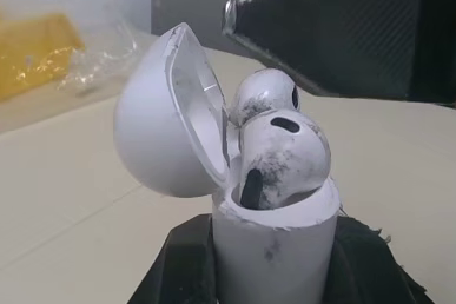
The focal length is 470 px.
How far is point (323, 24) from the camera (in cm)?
9.4
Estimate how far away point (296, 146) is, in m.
0.069
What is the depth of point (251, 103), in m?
0.080
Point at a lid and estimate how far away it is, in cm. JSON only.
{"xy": [170, 121], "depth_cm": 6.5}
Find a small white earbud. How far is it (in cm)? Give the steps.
Pixel: (285, 146)
Edge pixels: (242, 159), (330, 159)
Apparent span = 330 - 242 = 88 px
Actual span: about 1.4 cm
Distance from the camera = focal length * actual span / apparent span = 470 * 1.4 / 88 = 7.5 cm
